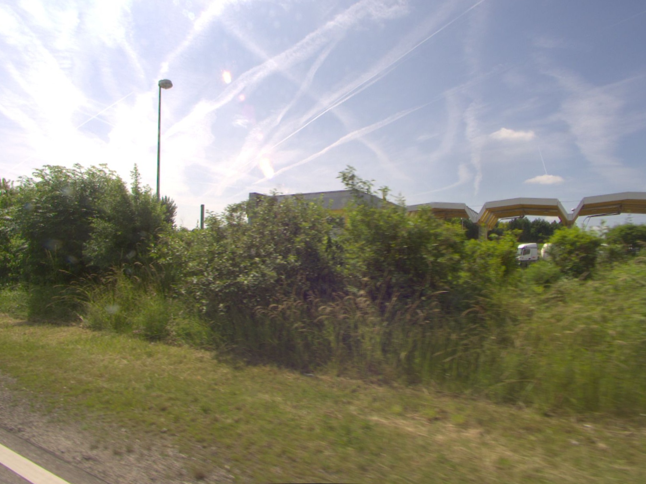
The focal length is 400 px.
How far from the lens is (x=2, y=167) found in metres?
24.9

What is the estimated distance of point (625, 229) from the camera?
749 centimetres

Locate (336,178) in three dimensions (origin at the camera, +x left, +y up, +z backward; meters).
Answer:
(-0.22, 0.96, -6.21)

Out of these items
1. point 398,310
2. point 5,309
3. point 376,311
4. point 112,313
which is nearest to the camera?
point 398,310

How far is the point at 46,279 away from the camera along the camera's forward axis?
34.8 ft

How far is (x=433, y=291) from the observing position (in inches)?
220

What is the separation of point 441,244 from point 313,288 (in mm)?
2321

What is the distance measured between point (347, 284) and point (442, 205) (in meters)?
20.0

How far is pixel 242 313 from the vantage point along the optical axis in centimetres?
701

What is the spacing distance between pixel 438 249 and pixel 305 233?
6.81 ft

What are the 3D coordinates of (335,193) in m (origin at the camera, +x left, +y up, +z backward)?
(-0.71, 2.68, -22.76)

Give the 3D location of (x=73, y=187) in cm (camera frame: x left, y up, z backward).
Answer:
(713, 150, -1117)

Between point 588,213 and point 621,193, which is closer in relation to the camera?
point 621,193

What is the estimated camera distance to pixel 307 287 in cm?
657

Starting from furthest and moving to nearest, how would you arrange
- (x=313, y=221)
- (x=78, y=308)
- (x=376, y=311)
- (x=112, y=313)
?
(x=78, y=308) > (x=112, y=313) > (x=313, y=221) > (x=376, y=311)

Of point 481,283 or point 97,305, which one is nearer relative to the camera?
point 481,283

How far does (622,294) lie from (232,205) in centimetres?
624

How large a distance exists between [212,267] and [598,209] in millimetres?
25795

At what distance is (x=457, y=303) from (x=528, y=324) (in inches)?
37.9

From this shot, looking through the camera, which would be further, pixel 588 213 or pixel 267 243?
pixel 588 213

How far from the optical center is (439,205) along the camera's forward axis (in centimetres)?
2511

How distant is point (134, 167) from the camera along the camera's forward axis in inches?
389

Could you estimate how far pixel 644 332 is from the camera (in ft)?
14.0
